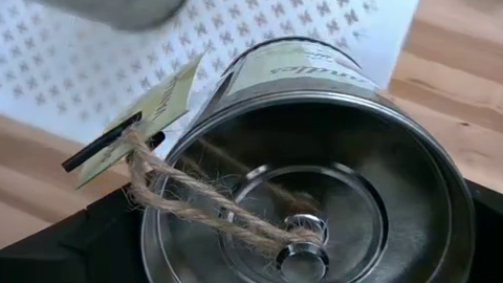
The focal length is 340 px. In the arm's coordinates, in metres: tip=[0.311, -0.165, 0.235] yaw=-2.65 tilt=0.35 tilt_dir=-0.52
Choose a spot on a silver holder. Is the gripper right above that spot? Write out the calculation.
Silver holder: at (309, 203)
Spot straight below the gripper: (302, 177)
Error right in the picture ≈ 0.004 m
Error up in the picture ≈ 0.001 m
Picture right, in the arm's axes = (cos(yaw), sin(yaw)) = (cos(-2.65), sin(-2.65)) = (-0.882, -0.472)
Picture up, in the arm's axes = (-sin(yaw), cos(yaw)) = (0.472, -0.882)
Move = error right · picture right + error up · picture up = 0.004 · (-0.882, -0.472) + 0.001 · (0.472, -0.882) = (-0.003, -0.003) m
New position = tip + move = (0.311, -0.165) + (-0.003, -0.003) = (0.308, -0.168) m
Length of the move = √((-0.003)² + (-0.003)²) = 0.004 m
Lined up (within 0.02 m)? 0.004 < 0.02, so yes
